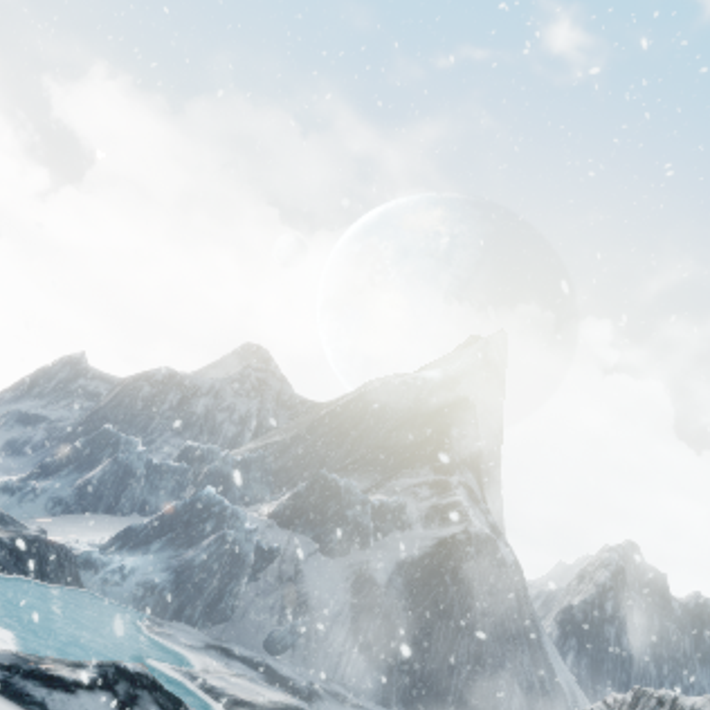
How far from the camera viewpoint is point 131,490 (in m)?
47.3

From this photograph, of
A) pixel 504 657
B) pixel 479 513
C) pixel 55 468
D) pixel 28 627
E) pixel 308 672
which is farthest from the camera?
pixel 479 513

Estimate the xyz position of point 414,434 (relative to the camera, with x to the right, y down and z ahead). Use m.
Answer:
(5.30, 6.90, 62.06)

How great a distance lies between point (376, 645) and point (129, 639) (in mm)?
15140

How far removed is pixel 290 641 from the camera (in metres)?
34.3

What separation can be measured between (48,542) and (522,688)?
24550 mm

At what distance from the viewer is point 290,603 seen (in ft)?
120

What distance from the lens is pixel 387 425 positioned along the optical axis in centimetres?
6321

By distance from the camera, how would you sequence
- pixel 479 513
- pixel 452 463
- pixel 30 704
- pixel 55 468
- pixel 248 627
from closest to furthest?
1. pixel 30 704
2. pixel 248 627
3. pixel 55 468
4. pixel 479 513
5. pixel 452 463

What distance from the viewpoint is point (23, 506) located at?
42693mm

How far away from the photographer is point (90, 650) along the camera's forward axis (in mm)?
20324

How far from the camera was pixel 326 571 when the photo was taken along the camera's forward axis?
39704mm

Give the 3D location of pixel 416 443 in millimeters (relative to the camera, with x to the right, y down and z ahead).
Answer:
(5370, 7497, 60711)

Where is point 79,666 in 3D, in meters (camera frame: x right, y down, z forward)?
(-4.95, 5.65, 13.67)

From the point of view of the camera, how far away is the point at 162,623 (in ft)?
97.8

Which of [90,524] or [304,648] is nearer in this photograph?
[304,648]

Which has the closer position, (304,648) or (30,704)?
(30,704)

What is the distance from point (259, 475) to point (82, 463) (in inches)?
545

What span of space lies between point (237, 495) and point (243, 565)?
17.9 meters

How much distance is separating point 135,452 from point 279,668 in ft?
82.8

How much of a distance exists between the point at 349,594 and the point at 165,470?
18309mm

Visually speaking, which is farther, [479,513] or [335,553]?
[479,513]

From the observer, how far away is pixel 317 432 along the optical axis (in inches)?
2443
